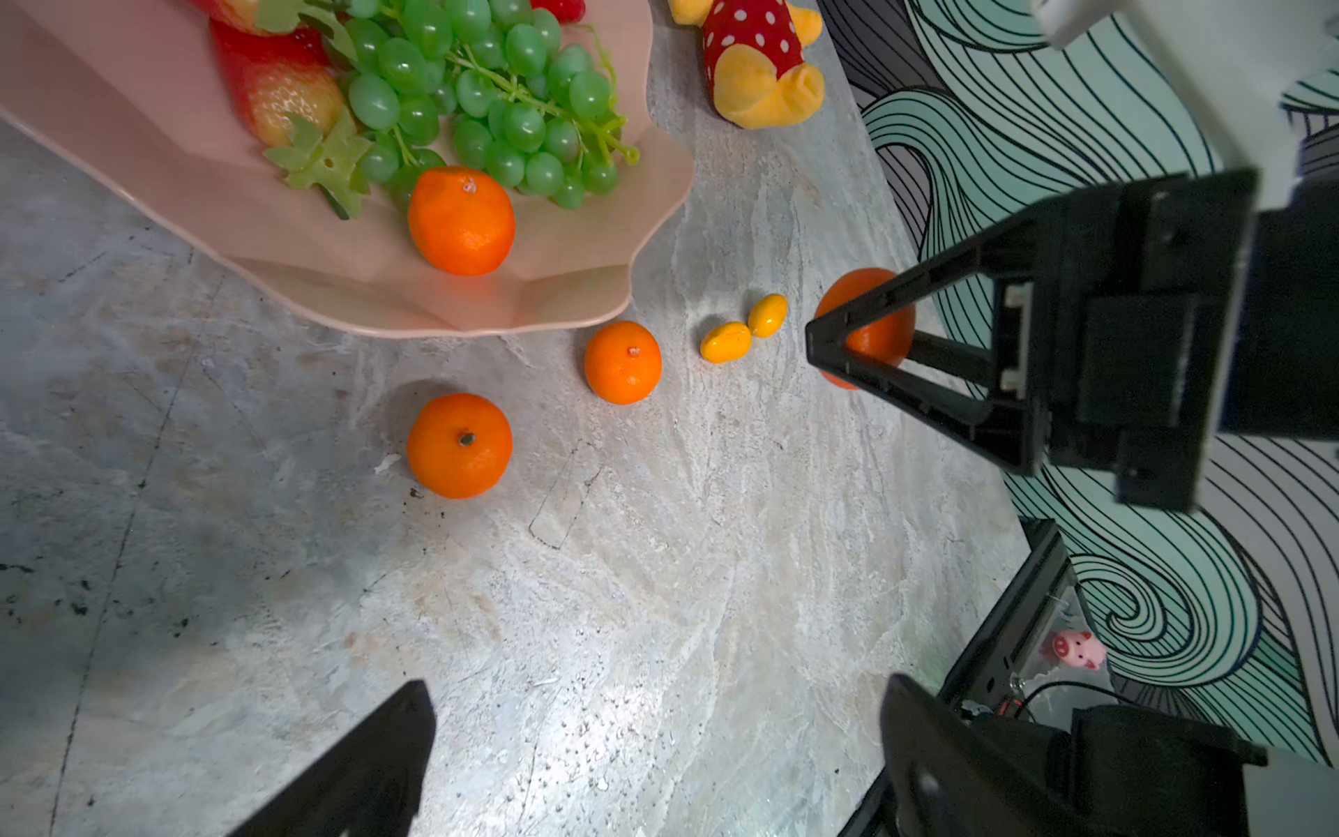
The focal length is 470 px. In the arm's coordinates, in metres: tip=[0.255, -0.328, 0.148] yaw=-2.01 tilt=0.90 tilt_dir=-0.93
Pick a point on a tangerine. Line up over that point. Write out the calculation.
Tangerine: pixel (457, 448)
Going straight down, the gripper lands at: (492, 639)
Error right in the image ≈ -0.028 m
Error up in the image ≈ 0.071 m
Image right, in the arm's axes = (cos(yaw), sin(yaw)) = (cos(-2.01), sin(-2.01)) = (-0.425, -0.905)
Image up, in the arm's axes = (-sin(yaw), cos(yaw)) = (0.905, -0.425)
Move = error right * image right + error up * image up = -0.028 * (-0.425, -0.905) + 0.071 * (0.905, -0.425) = (0.076, -0.005) m
Target = tip + move = (0.255, -0.328) + (0.076, -0.005) = (0.331, -0.333) m
Length of the move = sqrt(0.076^2 + (-0.005)^2) = 0.076 m
Lined up already (within 0.02 m)? 0.076 >= 0.02, so no
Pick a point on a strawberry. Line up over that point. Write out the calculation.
Strawberry: pixel (276, 71)
Going straight down, the gripper lands at: (492, 639)
Error right in the image ≈ -0.106 m
Error up in the image ≈ 0.193 m
Image right, in the arm's axes = (cos(yaw), sin(yaw)) = (cos(-2.01), sin(-2.01)) = (-0.425, -0.905)
Image up, in the arm's axes = (-sin(yaw), cos(yaw)) = (0.905, -0.425)
Move = error right * image right + error up * image up = -0.106 * (-0.425, -0.905) + 0.193 * (0.905, -0.425) = (0.220, 0.014) m
Target = tip + move = (0.255, -0.328) + (0.220, 0.014) = (0.475, -0.314) m
Length of the move = sqrt(0.220^2 + 0.014^2) = 0.220 m
Lined up already (within 0.02 m)? 0.220 >= 0.02, so no
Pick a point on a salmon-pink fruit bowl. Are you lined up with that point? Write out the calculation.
Salmon-pink fruit bowl: pixel (114, 91)
Going straight down, the gripper lands at: (492, 639)
Error right in the image ≈ -0.142 m
Error up in the image ≈ 0.164 m
Image right, in the arm's axes = (cos(yaw), sin(yaw)) = (cos(-2.01), sin(-2.01)) = (-0.425, -0.905)
Image up, in the arm's axes = (-sin(yaw), cos(yaw)) = (0.905, -0.425)
Move = error right * image right + error up * image up = -0.142 * (-0.425, -0.905) + 0.164 * (0.905, -0.425) = (0.209, 0.059) m
Target = tip + move = (0.255, -0.328) + (0.209, 0.059) = (0.464, -0.269) m
Length of the move = sqrt(0.209^2 + 0.059^2) = 0.217 m
Lined up (within 0.02 m)? 0.217 >= 0.02, so no
